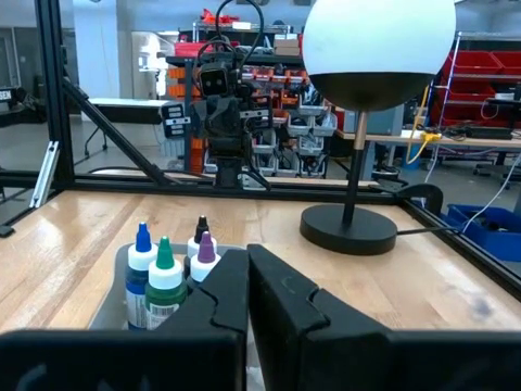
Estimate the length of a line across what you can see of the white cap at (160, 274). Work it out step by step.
True span ≈ 2.7 cm
Edge pixels: (149, 274), (181, 274)
Apparent span = 181 - 149 = 32 px
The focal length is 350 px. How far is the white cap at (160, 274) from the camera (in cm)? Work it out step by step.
Depth = focal length * true span / apparent span = 350 * 2.7 / 32 = 29.5 cm
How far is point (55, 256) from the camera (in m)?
0.494
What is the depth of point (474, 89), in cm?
369.1
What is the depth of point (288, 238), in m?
0.572
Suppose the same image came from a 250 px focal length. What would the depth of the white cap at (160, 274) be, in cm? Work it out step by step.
Depth = focal length * true span / apparent span = 250 * 2.7 / 32 = 21.1 cm
